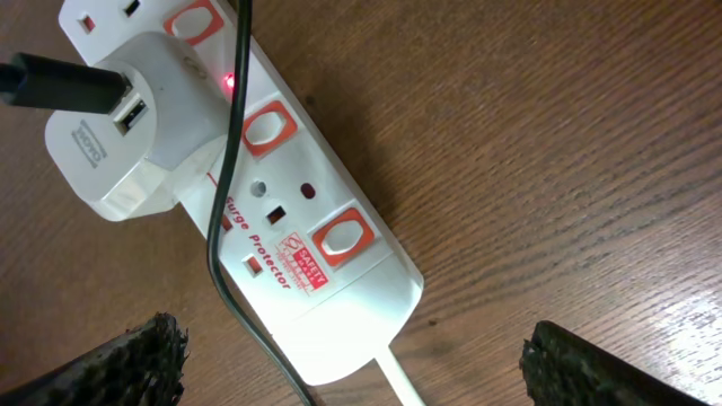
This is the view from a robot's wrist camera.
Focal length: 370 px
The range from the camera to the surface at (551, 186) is 154 millimeters.
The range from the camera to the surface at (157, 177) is 135 millimeters.
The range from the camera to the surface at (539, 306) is 160 millimeters.
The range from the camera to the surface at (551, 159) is 153 millimeters.
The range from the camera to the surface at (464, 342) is 169 millimeters.
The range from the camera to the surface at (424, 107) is 164 millimeters.
